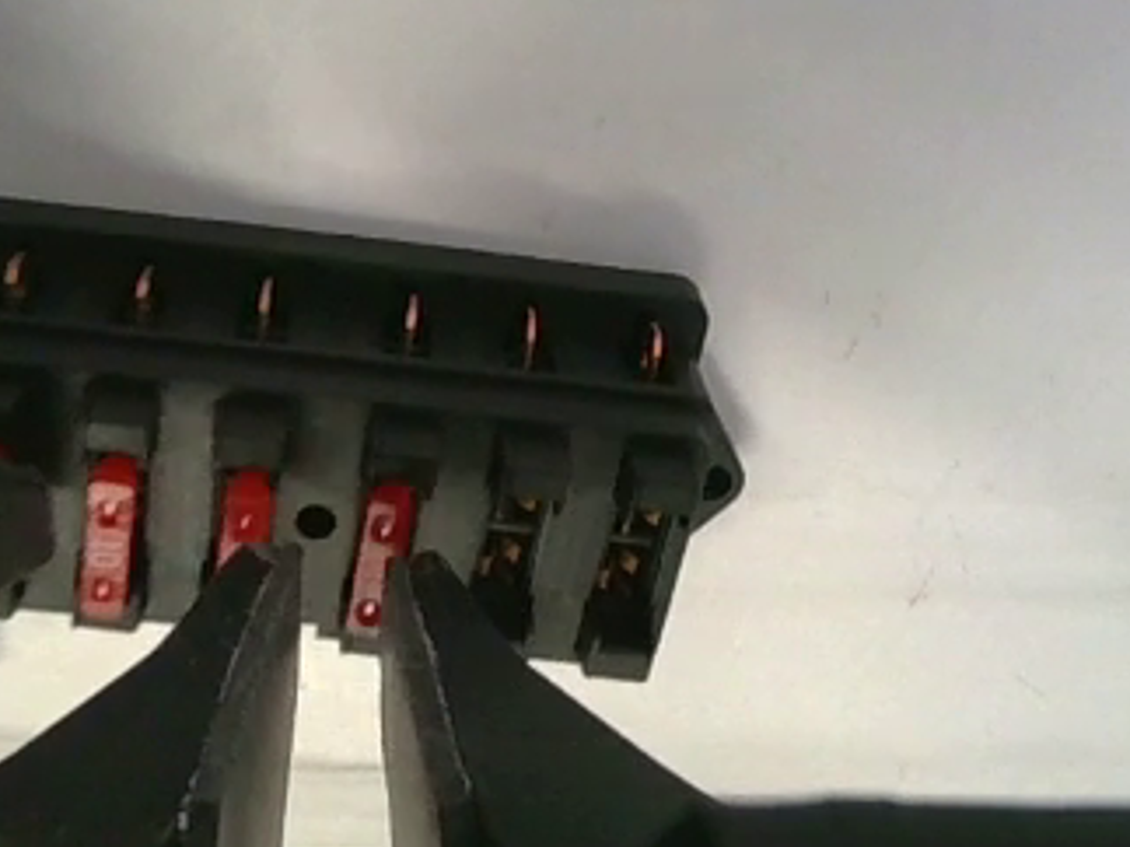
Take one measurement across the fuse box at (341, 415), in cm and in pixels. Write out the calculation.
True size ≈ 4.9 cm
Edges: (318, 630), (360, 240)
Size in pixels = √((360 − 318)² + (630 − 240)²) = 392 px
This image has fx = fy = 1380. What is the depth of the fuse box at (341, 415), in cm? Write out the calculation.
Distance from the camera = focal length × true size / size in pixels = 1380 × 4.9 / 392 = 17.3 cm
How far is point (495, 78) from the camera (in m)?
0.167
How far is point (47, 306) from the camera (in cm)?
16.3
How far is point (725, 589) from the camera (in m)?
0.203
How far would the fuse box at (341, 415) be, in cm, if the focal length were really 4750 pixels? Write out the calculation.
Distance from the camera = focal length × true size / size in pixels = 4750 × 4.9 / 392 = 59.4 cm
